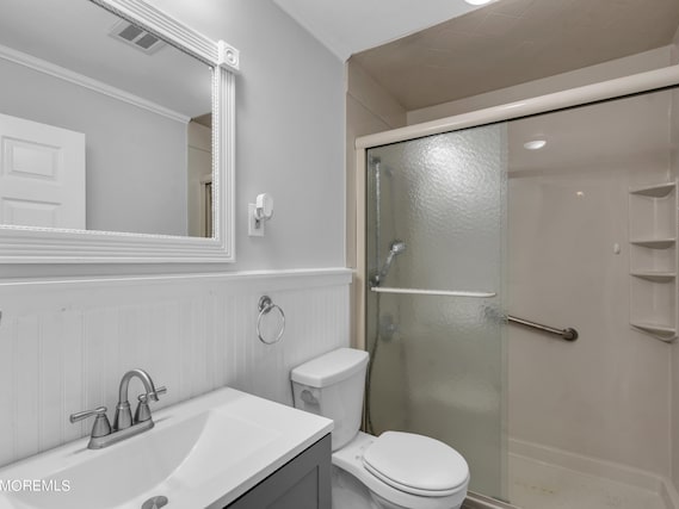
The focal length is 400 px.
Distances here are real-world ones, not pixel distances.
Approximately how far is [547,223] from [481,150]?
0.84 metres

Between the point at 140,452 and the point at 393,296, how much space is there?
1358 millimetres

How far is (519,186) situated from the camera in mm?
2402

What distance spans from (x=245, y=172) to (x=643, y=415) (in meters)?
2.31

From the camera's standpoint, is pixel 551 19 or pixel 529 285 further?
pixel 529 285

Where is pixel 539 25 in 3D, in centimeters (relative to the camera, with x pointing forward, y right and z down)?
(186, 93, -107)

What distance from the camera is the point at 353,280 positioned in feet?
6.86

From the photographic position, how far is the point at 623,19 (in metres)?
1.82

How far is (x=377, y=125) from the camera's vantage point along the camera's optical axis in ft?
7.75

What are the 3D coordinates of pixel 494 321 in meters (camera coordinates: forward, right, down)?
(1.78, 0.69, 0.30)

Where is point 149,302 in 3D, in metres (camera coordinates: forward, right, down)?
(1.10, -0.53, 0.13)

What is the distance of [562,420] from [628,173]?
1.40 m

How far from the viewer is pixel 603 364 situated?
2191 mm

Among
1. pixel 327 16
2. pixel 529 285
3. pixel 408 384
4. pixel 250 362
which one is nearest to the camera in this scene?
pixel 250 362

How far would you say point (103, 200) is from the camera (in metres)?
1.03

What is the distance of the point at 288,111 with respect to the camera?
1.64m

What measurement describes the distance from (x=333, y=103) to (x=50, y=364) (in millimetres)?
1572

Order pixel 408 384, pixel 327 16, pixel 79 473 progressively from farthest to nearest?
pixel 408 384 → pixel 327 16 → pixel 79 473

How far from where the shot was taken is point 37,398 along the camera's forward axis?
0.90 metres

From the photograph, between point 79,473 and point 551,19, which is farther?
point 551,19

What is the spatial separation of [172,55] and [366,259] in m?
1.30

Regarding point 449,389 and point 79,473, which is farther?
point 449,389

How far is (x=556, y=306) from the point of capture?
7.59ft
